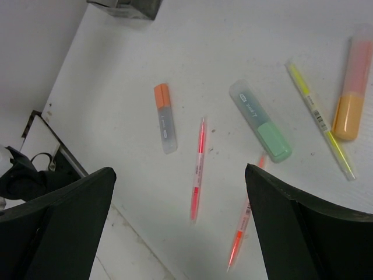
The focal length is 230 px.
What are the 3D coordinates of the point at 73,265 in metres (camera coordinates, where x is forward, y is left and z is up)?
(0.096, 0.048, -0.052)

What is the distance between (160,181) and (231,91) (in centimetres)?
17.5

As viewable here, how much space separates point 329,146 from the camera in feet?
0.796

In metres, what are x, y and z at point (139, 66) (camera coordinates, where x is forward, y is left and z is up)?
(0.445, 0.094, 0.146)

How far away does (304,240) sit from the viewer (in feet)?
0.244

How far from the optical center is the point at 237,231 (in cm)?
28.2

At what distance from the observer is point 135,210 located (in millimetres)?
385

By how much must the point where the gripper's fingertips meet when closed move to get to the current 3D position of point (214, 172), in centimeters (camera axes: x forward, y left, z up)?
(16.5, -4.2, -2.3)

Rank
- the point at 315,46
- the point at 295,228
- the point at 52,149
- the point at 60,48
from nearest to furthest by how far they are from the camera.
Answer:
the point at 295,228 → the point at 315,46 → the point at 52,149 → the point at 60,48

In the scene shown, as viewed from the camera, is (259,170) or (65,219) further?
(259,170)

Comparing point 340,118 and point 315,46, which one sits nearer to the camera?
point 340,118

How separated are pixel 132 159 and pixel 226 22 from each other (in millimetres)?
271

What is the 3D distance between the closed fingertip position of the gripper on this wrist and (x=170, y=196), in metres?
0.211

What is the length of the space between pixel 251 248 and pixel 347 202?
115 mm

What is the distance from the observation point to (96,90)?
51.7 centimetres

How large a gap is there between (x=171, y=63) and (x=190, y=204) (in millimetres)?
238

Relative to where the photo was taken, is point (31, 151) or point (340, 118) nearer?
point (340, 118)

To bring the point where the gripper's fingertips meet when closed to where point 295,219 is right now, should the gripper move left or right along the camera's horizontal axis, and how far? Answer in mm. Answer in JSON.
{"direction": "right", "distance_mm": 43}

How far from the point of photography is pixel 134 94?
439 mm

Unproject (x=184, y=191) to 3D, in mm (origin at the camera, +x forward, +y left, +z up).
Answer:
(336, 4, -73)

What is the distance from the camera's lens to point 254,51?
1.023ft

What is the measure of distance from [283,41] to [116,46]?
14.10 inches

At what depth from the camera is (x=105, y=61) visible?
0.517m

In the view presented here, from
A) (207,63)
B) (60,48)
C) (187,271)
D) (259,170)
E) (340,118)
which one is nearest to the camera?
(259,170)

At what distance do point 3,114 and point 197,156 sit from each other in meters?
0.610

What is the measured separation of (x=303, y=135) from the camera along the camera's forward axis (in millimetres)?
259

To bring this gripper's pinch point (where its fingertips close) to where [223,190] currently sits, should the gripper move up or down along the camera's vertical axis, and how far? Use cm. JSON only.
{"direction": "down", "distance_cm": 4.5}
